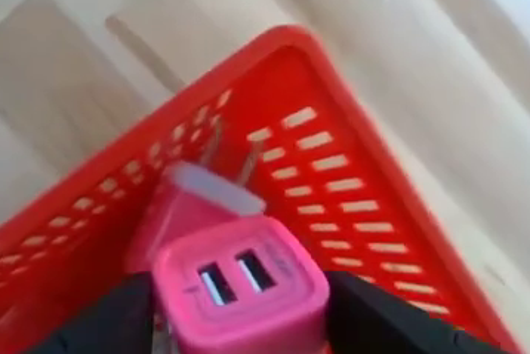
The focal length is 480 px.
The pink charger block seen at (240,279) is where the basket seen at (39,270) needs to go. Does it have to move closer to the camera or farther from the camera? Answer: Closer
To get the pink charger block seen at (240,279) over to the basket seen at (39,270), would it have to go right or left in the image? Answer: Left
